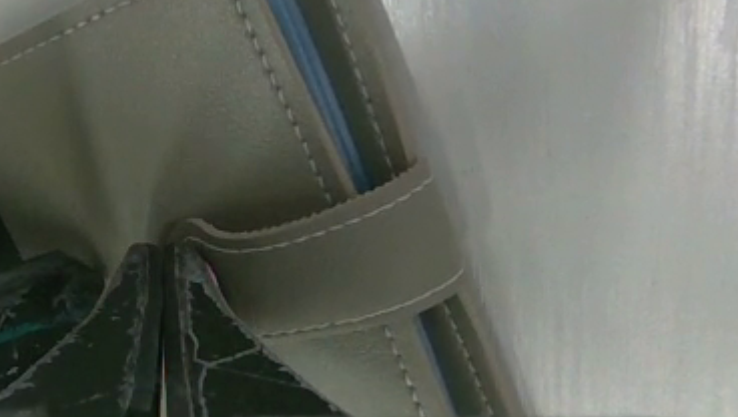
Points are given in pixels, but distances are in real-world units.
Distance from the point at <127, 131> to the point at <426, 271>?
Somewhere around 0.055 metres.
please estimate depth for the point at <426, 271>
Approximately 0.146 metres.
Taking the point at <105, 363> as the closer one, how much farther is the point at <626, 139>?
The gap is 0.050 metres.
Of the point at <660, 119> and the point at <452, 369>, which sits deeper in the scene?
the point at <452, 369>
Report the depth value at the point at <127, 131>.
Roughly 0.146 metres.
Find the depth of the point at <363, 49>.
I'd estimate 0.139 metres.
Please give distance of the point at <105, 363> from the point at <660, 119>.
Just about 0.088 metres.
